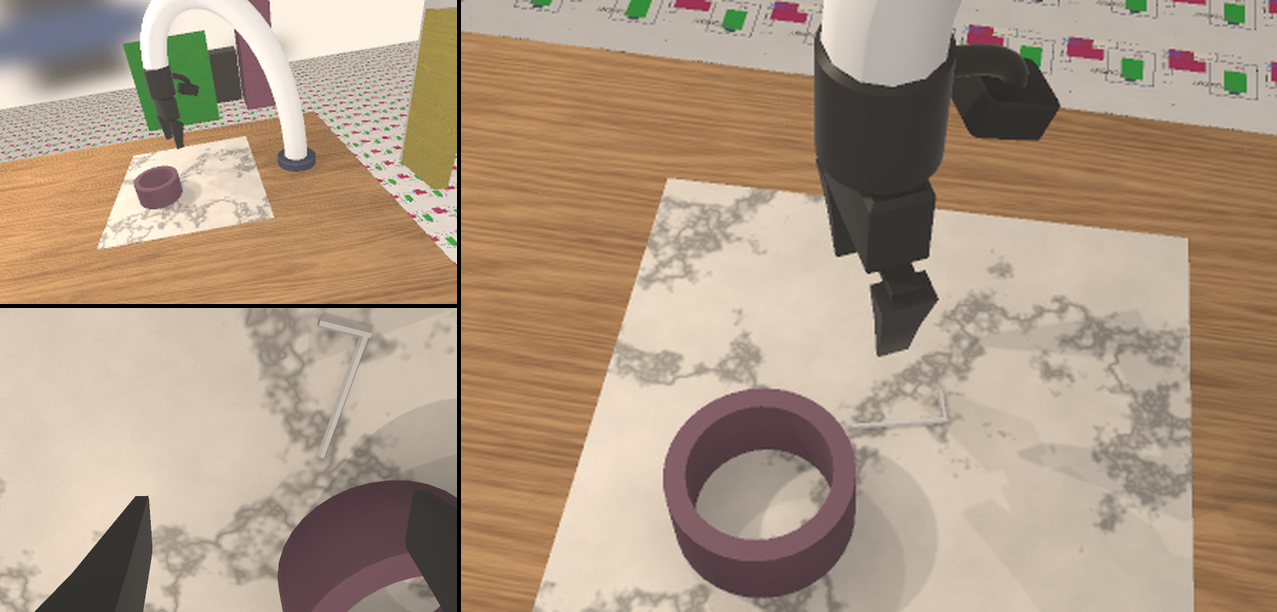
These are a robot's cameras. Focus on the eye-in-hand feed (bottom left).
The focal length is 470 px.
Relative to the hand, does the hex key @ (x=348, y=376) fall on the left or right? right
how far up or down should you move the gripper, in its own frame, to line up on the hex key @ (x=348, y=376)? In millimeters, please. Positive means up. 17
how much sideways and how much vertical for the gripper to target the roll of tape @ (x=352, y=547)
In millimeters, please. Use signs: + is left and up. (-35, -40)
